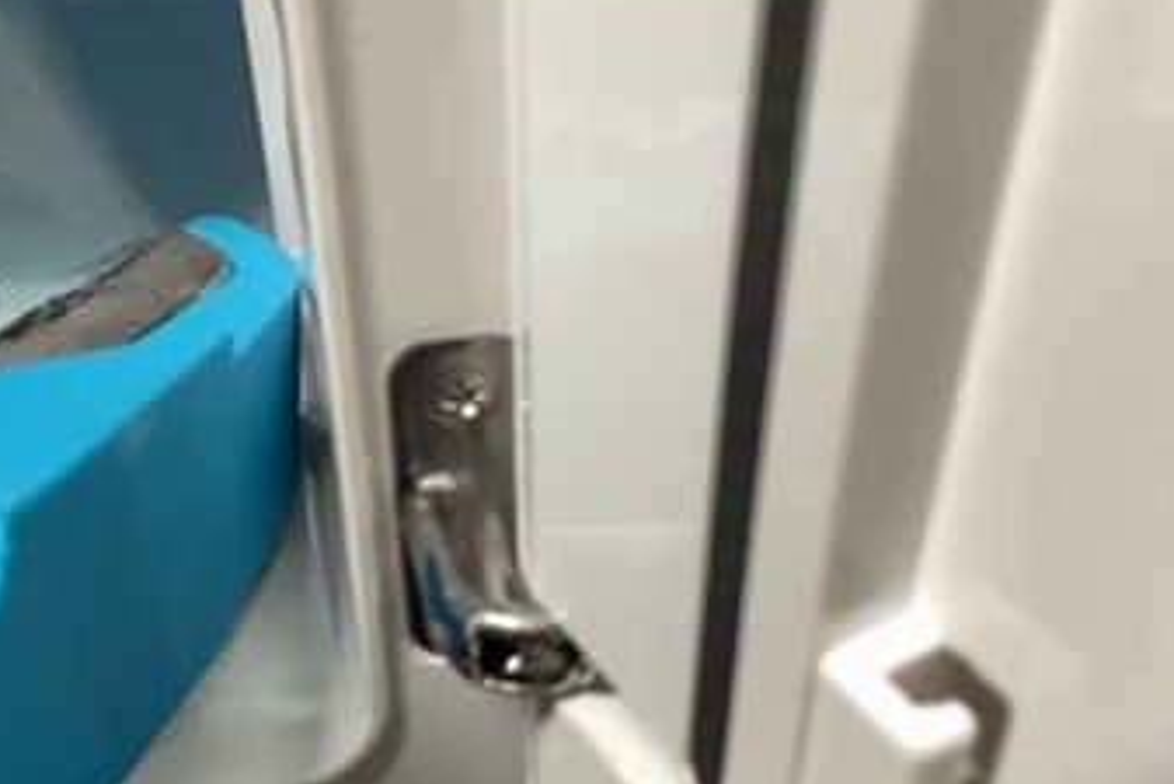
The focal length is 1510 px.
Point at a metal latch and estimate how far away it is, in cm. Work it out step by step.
Location: (472, 601)
Edge pixels: (425, 347), (514, 691)
Size in pixels = √((514 - 425)² + (691 - 347)²) = 355 px
Real size ≈ 2.9 cm
Depth = focal length × real size / size in pixels = 1510 × 2.9 / 355 = 12.3 cm
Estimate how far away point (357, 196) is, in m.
0.112
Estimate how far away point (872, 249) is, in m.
0.068
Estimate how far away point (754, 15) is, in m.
0.070
